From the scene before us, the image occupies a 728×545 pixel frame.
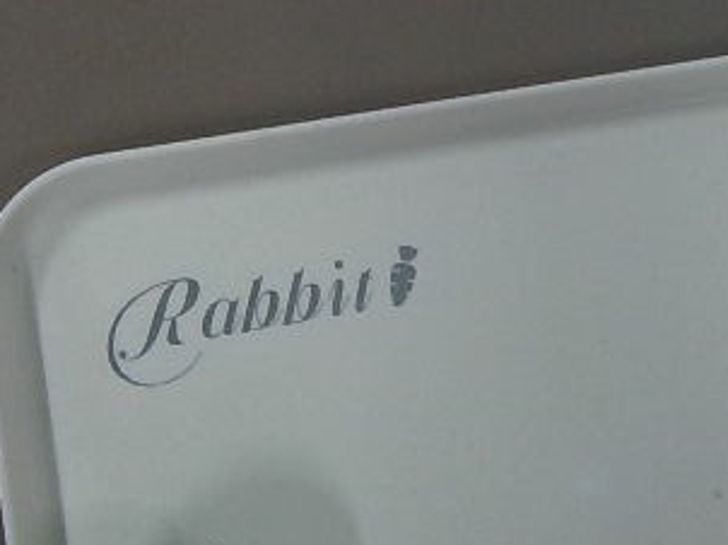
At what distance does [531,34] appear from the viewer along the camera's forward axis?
32.4cm

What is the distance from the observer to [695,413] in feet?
1.030

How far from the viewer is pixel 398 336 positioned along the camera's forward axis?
1.024 feet

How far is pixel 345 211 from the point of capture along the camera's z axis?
0.315 metres

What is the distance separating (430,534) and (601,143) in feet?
0.393

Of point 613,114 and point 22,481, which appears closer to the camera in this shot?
point 22,481

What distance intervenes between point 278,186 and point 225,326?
0.041 m

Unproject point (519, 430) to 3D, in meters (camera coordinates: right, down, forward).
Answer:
(0.043, 0.043, 0.311)

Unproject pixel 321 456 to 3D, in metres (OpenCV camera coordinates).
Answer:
(-0.011, 0.050, 0.308)

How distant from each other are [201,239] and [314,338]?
42mm

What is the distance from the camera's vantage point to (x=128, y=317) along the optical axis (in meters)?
0.309

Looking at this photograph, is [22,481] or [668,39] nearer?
[22,481]

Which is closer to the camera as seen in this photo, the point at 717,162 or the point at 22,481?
the point at 22,481

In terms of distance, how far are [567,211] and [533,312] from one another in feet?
0.101

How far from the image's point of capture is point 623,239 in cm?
31.8

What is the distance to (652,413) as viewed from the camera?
313mm

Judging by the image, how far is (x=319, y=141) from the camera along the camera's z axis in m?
0.312

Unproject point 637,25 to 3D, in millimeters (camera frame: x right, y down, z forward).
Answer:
(81, -73, 326)

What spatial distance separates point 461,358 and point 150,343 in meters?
0.085

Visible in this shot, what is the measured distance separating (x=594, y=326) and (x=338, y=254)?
75mm

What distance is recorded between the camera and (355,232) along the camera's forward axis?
315mm
